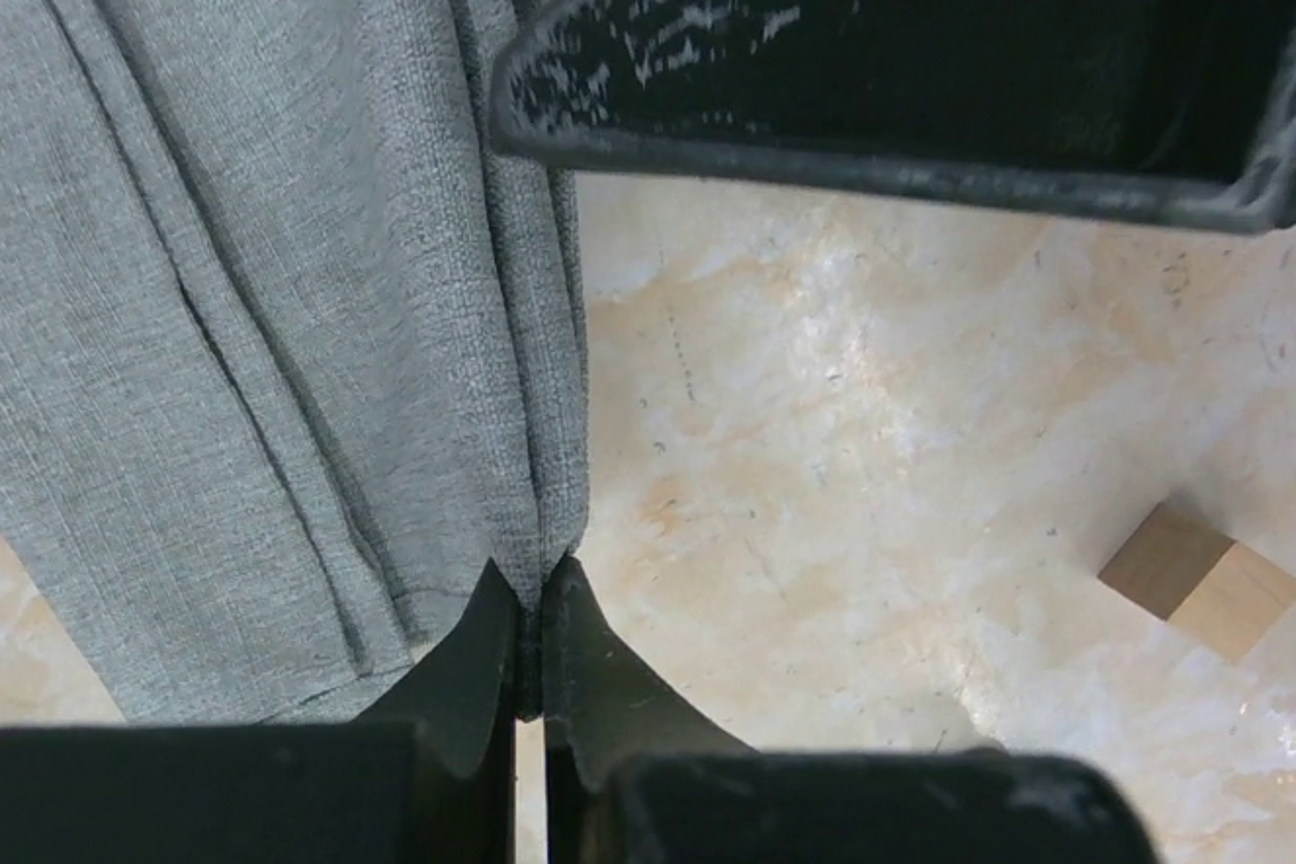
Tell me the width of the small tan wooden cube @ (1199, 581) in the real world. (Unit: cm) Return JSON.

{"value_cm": 2.4}

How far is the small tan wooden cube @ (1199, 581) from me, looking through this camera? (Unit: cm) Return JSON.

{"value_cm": 20.0}

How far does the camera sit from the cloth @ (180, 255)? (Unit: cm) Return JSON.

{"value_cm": 17.8}

